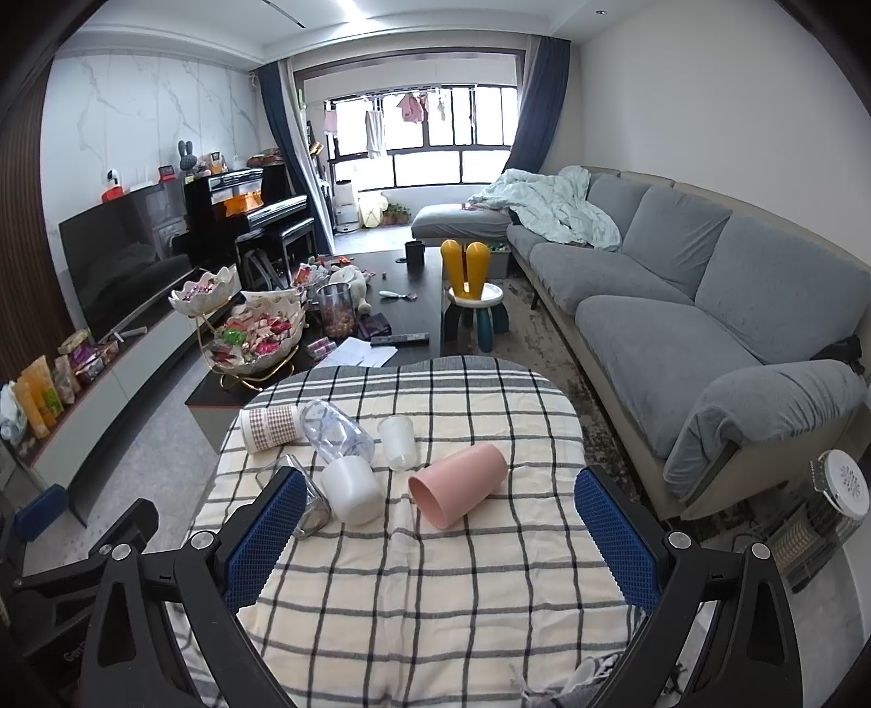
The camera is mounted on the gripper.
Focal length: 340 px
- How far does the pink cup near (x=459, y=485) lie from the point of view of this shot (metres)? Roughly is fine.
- 0.35 m.
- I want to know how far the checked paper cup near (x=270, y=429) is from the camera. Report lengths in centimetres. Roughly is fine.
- 44 cm.
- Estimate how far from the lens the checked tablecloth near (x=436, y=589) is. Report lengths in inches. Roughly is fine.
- 12 in.
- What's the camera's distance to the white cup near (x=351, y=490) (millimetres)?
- 354 mm.
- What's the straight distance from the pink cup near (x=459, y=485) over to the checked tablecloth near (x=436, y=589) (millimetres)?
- 120 mm.
